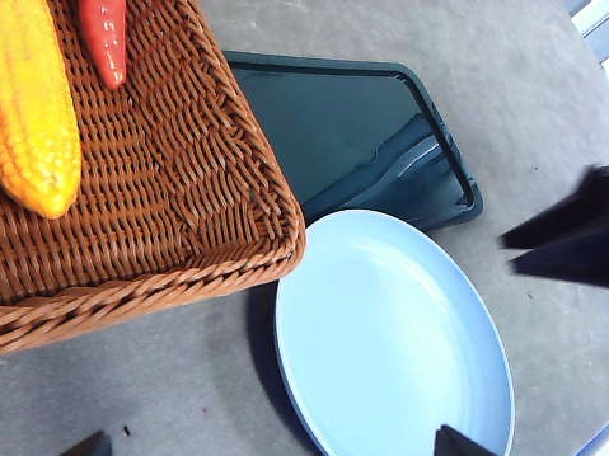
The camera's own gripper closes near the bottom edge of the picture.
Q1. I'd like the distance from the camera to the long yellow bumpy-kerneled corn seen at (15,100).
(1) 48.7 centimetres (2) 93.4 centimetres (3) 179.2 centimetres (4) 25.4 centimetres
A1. (4)

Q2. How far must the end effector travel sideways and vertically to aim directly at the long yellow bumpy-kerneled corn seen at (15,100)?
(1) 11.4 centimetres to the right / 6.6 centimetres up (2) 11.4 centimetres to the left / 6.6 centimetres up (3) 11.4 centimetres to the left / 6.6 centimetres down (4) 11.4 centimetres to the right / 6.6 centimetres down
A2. (2)

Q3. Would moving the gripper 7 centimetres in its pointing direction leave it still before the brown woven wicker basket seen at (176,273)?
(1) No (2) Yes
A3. (2)

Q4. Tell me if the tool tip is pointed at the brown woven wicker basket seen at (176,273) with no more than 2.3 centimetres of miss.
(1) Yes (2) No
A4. (2)

